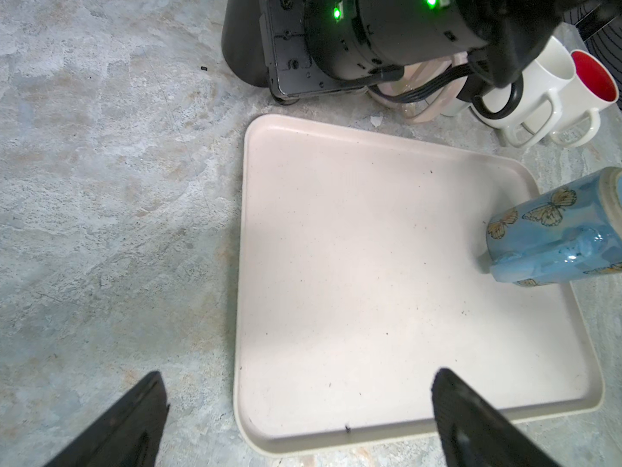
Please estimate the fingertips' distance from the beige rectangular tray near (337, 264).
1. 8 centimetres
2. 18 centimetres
2
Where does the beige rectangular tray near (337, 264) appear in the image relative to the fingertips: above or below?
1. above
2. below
1
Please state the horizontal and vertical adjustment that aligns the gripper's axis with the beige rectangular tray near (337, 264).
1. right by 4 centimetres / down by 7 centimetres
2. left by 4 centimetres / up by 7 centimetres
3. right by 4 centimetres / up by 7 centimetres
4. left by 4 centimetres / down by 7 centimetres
1
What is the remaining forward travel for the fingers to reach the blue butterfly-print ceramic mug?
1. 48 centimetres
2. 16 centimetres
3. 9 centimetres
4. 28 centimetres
2
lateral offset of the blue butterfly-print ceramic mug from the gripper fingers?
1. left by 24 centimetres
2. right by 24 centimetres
2
